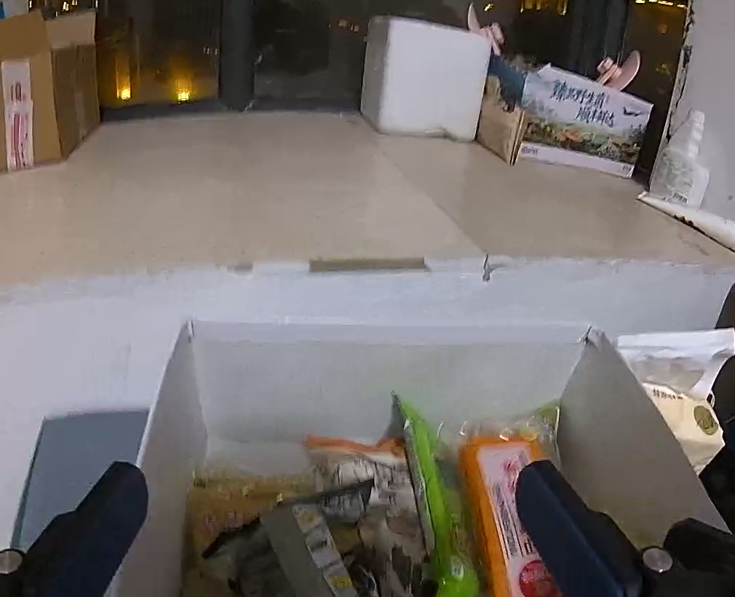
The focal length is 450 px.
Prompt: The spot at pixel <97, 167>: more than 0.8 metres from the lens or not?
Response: no

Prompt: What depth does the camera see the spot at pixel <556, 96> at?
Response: about 0.594 metres

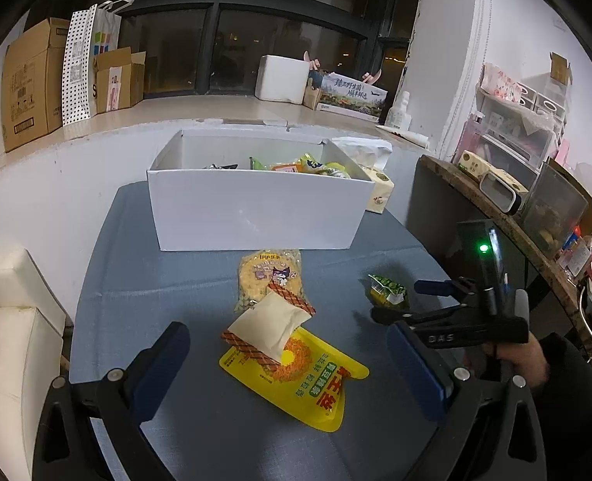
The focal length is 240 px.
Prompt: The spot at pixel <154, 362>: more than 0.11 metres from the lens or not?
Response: no

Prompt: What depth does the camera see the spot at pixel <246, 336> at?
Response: about 0.201 metres

